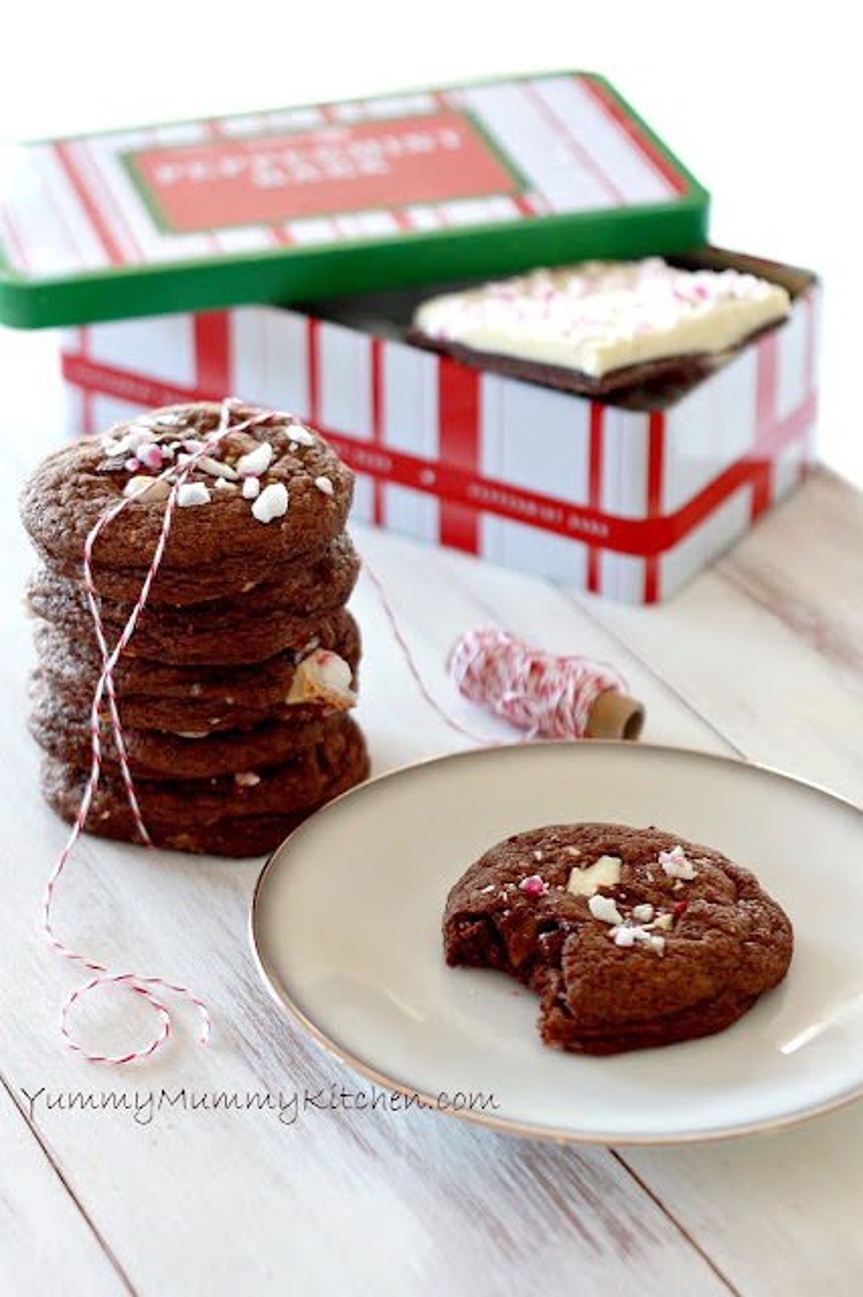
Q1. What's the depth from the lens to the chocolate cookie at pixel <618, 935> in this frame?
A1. The camera is 59 cm from the chocolate cookie at pixel <618, 935>.

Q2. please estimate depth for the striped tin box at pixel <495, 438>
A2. The depth is 76 cm.

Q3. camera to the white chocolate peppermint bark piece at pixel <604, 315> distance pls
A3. Looks like 76 cm.

